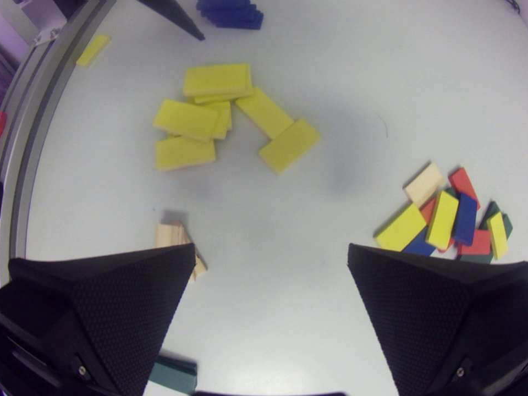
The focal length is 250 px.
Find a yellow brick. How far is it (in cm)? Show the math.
Position in the image: (297, 139)
Edges: (280, 134), (299, 157)
Span in the image = sqrt((299 - 280)^2 + (157 - 134)^2) = 30 px
True span ≈ 2.1 cm
Distance = focal length * true span / span in the image = 250 * 2.1 / 30 = 17.5 cm
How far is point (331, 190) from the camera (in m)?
0.172
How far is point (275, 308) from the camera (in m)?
0.154
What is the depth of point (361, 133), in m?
0.182
